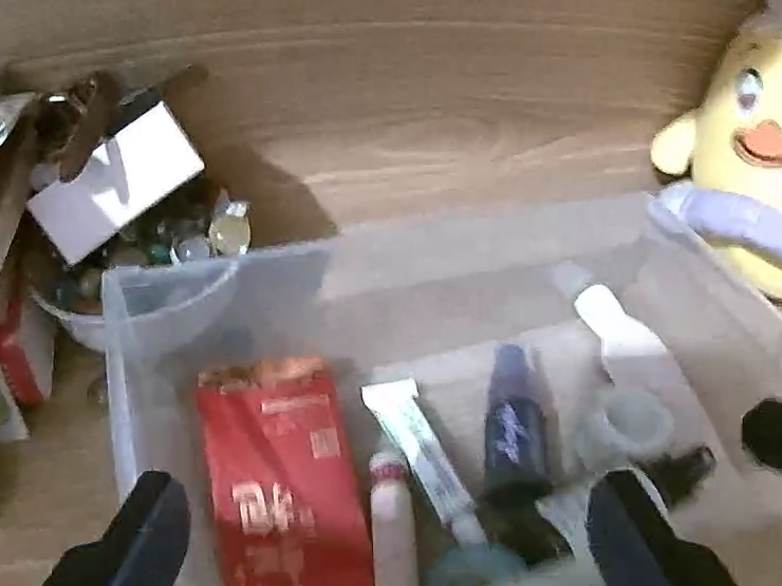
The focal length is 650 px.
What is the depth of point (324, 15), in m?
0.303
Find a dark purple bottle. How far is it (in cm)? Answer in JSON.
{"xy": [513, 433], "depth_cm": 24.7}
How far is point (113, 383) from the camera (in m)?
0.189
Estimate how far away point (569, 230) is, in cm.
30.2
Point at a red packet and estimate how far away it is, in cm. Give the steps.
Pixel: (285, 507)
Opposite edges: (213, 522), (358, 494)
Span in pixels = sqrt((358 - 213)^2 + (522 - 494)^2) = 148 px
True span: about 5.6 cm
Depth = focal length * true span / span in pixels = 650 * 5.6 / 148 = 24.6 cm
